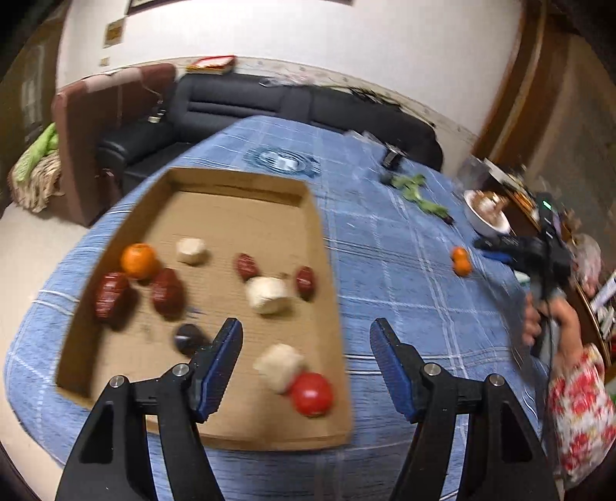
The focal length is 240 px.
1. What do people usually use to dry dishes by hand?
A tea towel
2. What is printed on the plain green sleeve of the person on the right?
The sleeve isn't plain green; it is white with a red pattern.
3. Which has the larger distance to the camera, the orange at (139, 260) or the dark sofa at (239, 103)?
It's the dark sofa.
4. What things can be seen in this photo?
A shallow brown tray of fruit- and vegetable-like items, a blue cloth-covered table, a black sofa, a white bowl and a person's hand holding a device.
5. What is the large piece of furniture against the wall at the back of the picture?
A black sofa
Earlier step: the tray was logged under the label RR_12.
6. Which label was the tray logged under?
RR_12
